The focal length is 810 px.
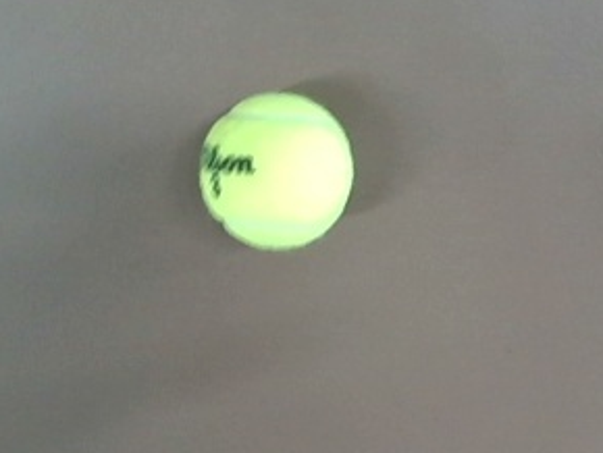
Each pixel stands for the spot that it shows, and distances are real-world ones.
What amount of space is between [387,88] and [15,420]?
0.881 feet

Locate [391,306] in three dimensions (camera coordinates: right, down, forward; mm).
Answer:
(48, 42, 419)

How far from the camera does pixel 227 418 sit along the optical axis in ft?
1.45

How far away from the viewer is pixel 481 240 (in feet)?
1.33

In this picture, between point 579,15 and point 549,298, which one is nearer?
point 579,15

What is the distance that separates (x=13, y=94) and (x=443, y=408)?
27.1cm

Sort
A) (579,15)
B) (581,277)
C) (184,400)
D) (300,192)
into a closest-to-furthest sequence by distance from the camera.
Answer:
(300,192), (579,15), (581,277), (184,400)

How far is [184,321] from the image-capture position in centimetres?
42.6

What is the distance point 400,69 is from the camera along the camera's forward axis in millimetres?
383

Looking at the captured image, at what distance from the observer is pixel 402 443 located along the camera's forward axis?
443mm

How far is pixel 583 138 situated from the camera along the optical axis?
389mm

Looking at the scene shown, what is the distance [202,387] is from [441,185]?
167mm

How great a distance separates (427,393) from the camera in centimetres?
43.3

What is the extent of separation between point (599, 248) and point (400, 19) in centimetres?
15.4

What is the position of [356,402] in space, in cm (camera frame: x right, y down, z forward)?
(3.0, 9.6, 43.6)

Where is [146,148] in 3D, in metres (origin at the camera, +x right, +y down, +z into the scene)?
(-0.074, -0.037, 0.400)

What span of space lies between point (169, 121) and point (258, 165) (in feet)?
0.26

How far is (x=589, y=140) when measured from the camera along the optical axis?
0.39m

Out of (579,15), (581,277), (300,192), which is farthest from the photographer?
(581,277)

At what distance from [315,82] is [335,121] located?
0.069 ft

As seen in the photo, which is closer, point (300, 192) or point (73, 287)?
point (300, 192)

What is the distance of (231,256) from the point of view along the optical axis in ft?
1.36

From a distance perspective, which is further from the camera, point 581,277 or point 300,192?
point 581,277
